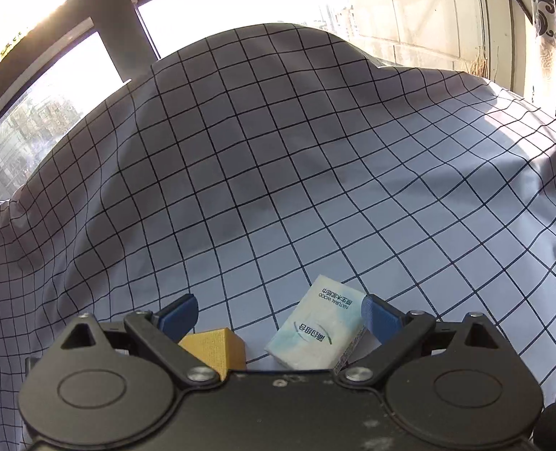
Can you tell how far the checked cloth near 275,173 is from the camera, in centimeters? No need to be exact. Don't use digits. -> Thirty-one centimetres
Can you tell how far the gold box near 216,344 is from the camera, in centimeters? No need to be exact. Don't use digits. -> Eighteen centimetres
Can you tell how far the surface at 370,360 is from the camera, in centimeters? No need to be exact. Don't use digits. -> Six centimetres
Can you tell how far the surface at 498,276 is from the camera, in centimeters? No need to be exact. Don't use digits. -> Seventeen centimetres
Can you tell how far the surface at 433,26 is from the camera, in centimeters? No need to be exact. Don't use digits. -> Eighty centimetres
